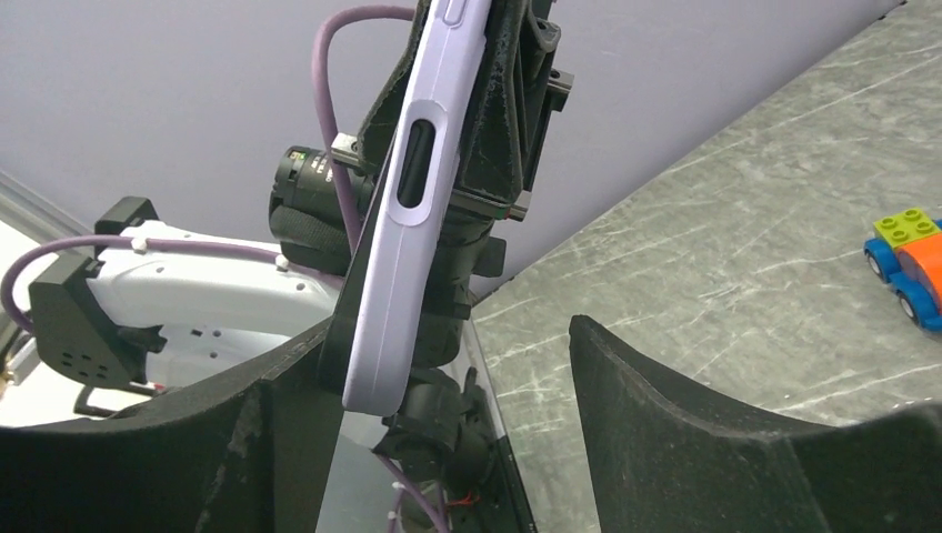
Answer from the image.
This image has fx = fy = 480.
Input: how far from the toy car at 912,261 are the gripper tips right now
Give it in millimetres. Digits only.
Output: 385
